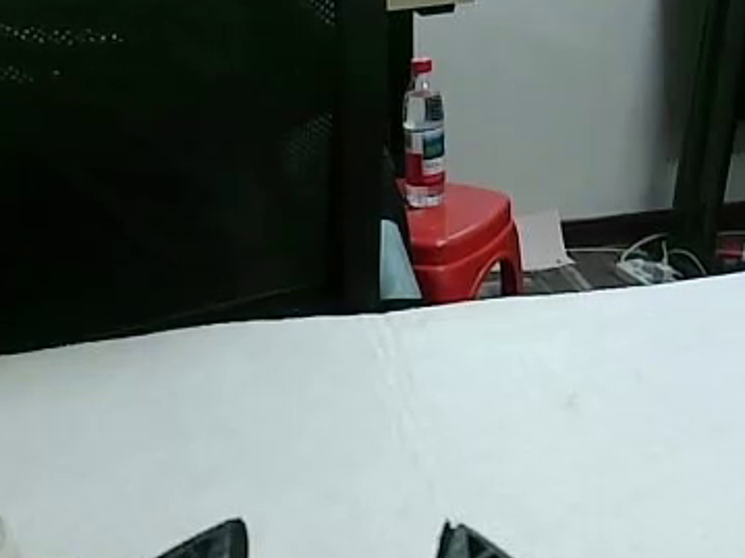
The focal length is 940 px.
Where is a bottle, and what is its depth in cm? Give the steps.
Position in the image: (422, 104)
Edges: (421, 58), (426, 206)
Size in the image = sqrt((426 - 421)^2 + (206 - 58)^2) = 148 px
True size ≈ 20.5 cm
Distance from the camera = focal length * true size / size in the image = 940 * 20.5 / 148 = 130.2 cm
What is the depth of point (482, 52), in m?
1.578
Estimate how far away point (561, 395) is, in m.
0.393
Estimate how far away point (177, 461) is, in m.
0.382
